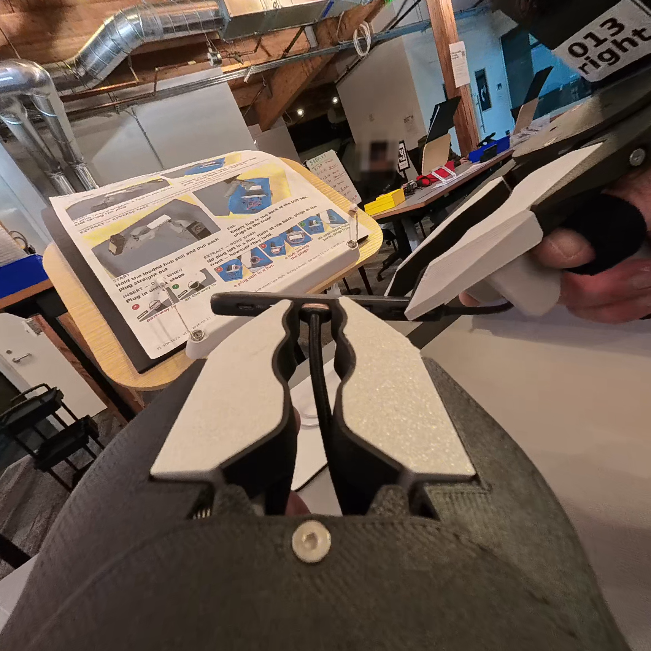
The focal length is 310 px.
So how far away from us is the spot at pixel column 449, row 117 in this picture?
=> 2.35 meters.
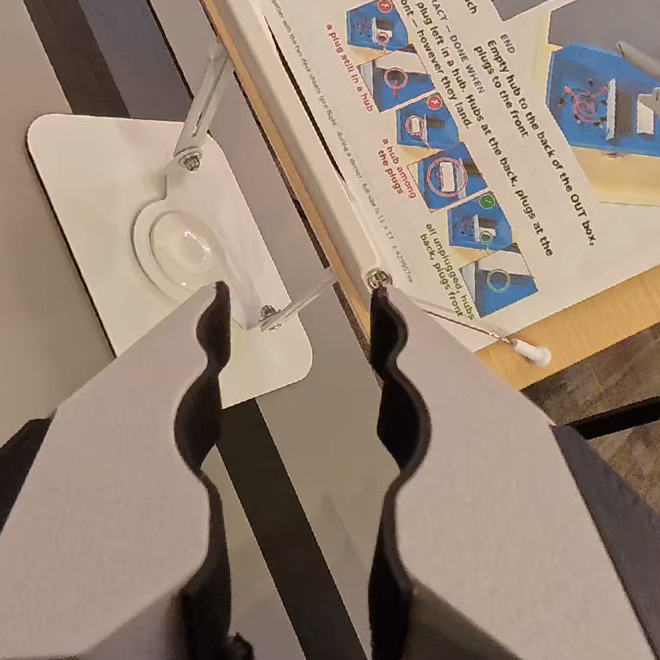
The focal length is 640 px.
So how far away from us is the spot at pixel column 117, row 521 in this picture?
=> 0.08 meters.
